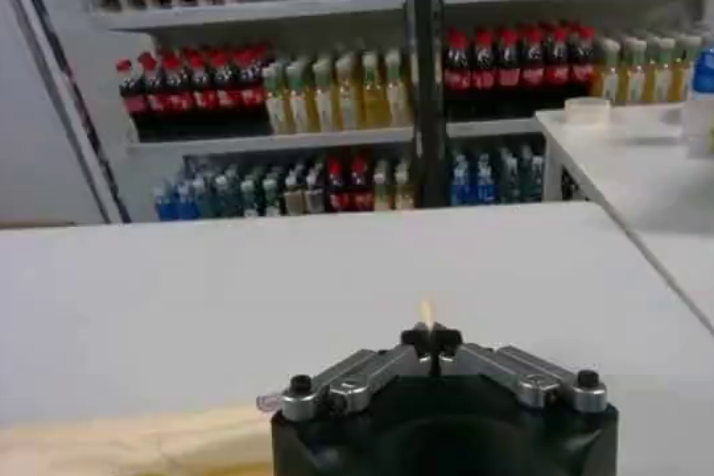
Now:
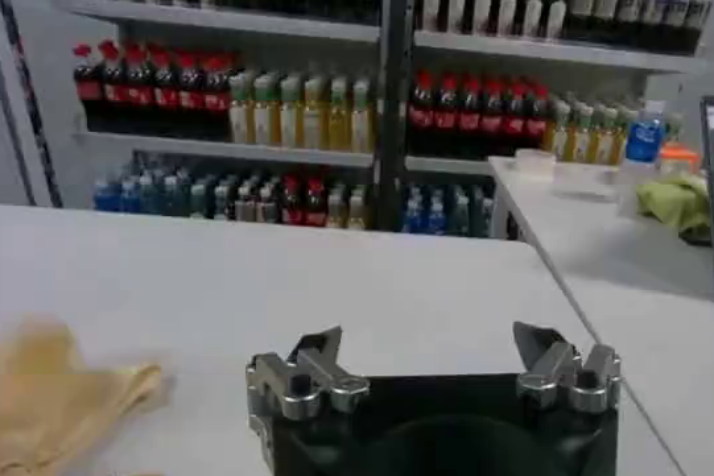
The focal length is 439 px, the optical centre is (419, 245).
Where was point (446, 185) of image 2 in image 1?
[492, 148]
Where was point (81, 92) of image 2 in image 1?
[129, 107]
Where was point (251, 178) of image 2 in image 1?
[296, 168]
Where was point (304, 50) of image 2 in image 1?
[330, 30]
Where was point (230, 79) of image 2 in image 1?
[262, 71]
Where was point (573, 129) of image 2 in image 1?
[625, 69]
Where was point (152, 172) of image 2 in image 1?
[203, 174]
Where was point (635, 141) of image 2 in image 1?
[705, 71]
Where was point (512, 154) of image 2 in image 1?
[561, 106]
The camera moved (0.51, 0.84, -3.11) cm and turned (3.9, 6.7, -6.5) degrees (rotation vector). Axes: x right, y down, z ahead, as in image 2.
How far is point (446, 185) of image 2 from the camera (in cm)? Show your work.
Match in image 1: (492, 148)
Lens distortion: small
With the camera's turn undone = (492, 148) rotated by (-3.9, -6.7, 6.5) degrees = (448, 186)
Parallax in x = 448 − 446 = 2 px, too small to triangulate
Depth by eye ≈ 158.7 cm
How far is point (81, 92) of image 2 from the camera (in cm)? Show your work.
Match in image 1: (129, 107)
Lens distortion: small
With the camera's turn undone = (129, 107) rotated by (-3.9, -6.7, 6.5) degrees = (74, 92)
Parallax in x = 74 − 81 = -7 px, too small to triangulate
Depth by eye ≈ 126.8 cm
